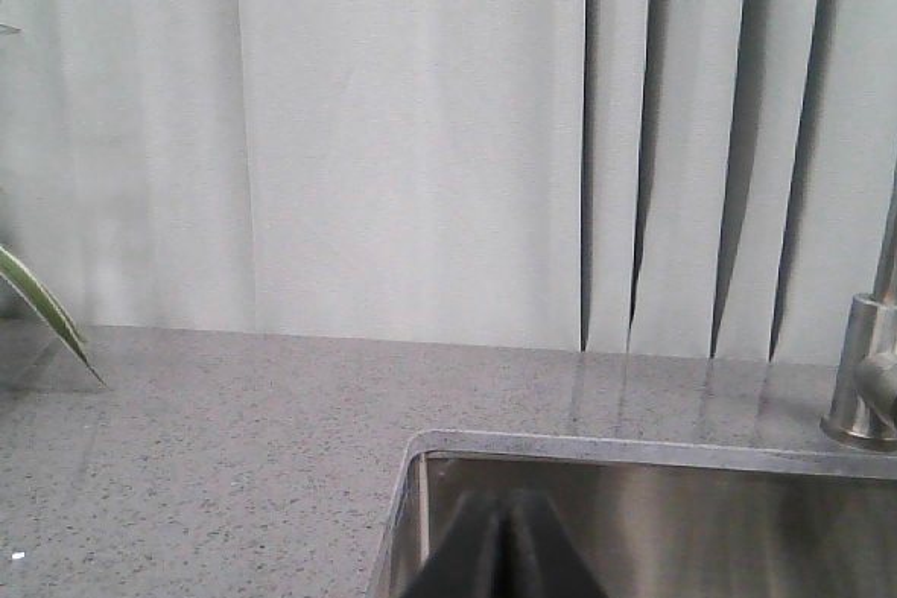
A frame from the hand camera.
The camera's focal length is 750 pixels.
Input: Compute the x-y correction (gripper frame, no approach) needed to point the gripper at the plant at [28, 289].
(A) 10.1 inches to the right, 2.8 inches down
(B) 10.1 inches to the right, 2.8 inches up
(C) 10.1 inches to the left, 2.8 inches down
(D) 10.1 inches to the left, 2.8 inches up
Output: (C) 10.1 inches to the left, 2.8 inches down
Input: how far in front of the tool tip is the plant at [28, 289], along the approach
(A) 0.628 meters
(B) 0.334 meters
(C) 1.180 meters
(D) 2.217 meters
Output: (B) 0.334 meters
